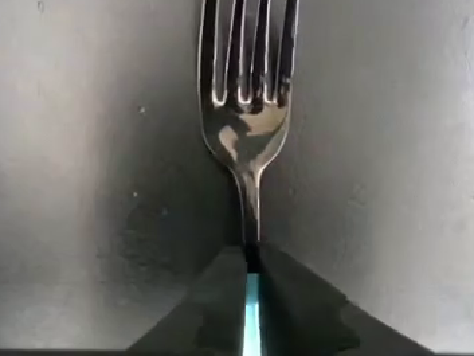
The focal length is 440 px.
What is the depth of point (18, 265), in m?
0.103
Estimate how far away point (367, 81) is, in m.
0.105
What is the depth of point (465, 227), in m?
0.114
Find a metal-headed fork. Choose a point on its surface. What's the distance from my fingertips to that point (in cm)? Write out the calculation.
Where the fingertips would meet: pixel (246, 262), depth ~ 11.0 cm
Metal-headed fork: pixel (246, 105), depth ~ 10.2 cm
Ahead = object depth - fingertip depth = 10.2 - 11.0 = -0.8 cm
Right of the fingertips ~ -0.1 cm
Down from the fingertips ~ -3.8 cm
Straight-line distance = sqrt(ahead**2 + right**2 + down**2) = sqrt((-0.8)**2 + (-0.1)**2 + (-3.8)**2) = 3.9 cm
